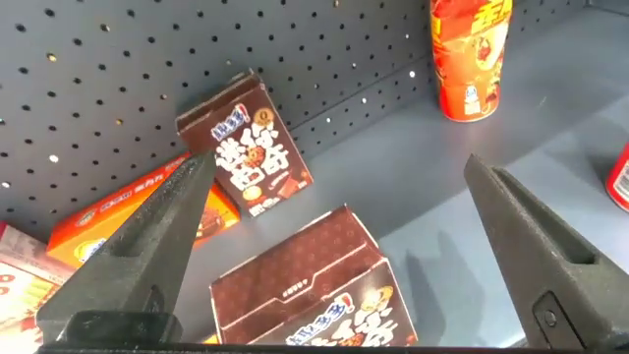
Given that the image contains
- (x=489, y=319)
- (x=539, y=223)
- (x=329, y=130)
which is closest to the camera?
(x=539, y=223)

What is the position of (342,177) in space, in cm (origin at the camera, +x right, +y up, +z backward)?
(3.5, 0.6, -40.2)

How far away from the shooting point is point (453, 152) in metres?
0.375

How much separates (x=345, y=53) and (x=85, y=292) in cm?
35.8

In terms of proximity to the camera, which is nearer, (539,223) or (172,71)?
(539,223)

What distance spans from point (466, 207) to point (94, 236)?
15.05 inches

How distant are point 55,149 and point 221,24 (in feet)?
0.658

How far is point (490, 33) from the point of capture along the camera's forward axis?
0.317 m

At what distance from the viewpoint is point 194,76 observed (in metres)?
0.322

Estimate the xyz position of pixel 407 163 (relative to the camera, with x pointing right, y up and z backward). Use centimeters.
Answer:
(11.1, 2.2, -38.5)

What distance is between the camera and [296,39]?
0.339 meters

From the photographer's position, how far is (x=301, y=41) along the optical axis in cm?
34.3

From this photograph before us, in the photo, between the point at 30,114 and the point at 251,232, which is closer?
the point at 30,114

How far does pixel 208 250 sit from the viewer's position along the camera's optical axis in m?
0.391

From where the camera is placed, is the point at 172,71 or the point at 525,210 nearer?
the point at 525,210

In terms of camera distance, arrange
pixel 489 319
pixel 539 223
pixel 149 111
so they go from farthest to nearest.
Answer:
pixel 149 111, pixel 489 319, pixel 539 223

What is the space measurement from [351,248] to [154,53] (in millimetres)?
262

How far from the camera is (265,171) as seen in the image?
0.366m

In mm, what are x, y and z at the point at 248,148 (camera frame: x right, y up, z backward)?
(-69, 35, -339)

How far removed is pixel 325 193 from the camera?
39.4cm

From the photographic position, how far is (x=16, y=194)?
1.043 ft

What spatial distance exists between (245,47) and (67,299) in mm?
305

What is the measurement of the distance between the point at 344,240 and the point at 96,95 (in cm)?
27.6
